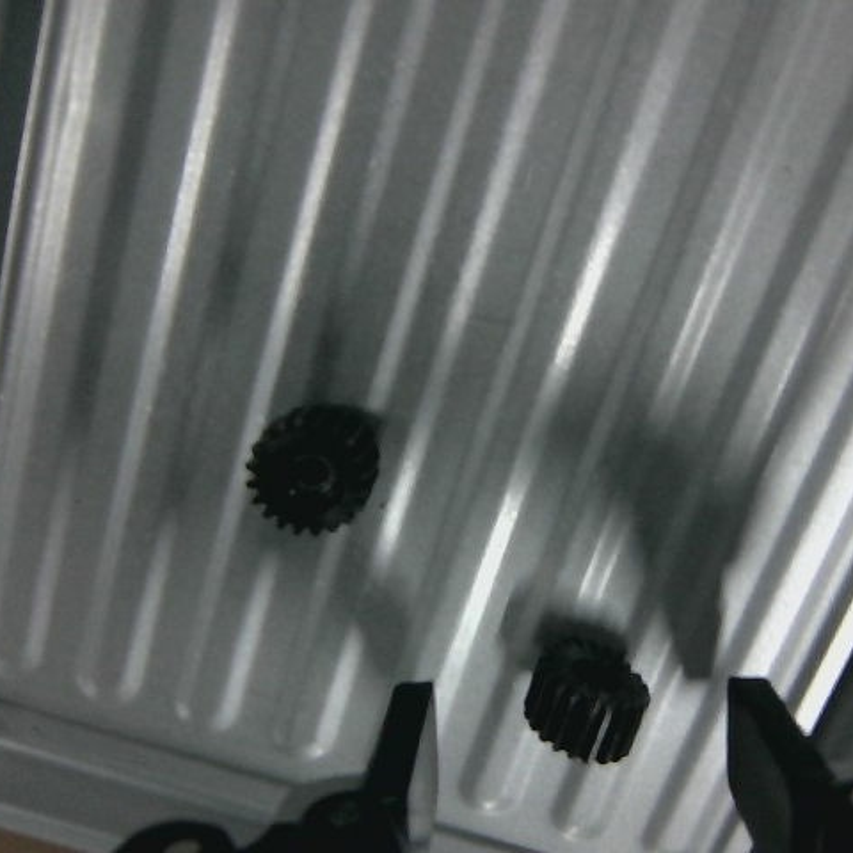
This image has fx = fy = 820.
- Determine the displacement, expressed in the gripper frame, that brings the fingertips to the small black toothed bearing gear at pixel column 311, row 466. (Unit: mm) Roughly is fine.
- left 48 mm / up 53 mm / back 12 mm
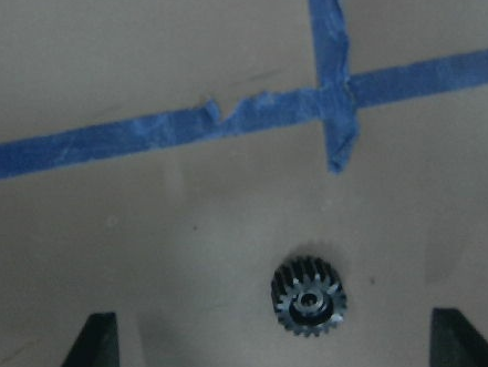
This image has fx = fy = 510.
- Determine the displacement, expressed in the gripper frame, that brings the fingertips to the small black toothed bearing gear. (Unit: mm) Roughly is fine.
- right 11 mm / up 12 mm / back 5 mm
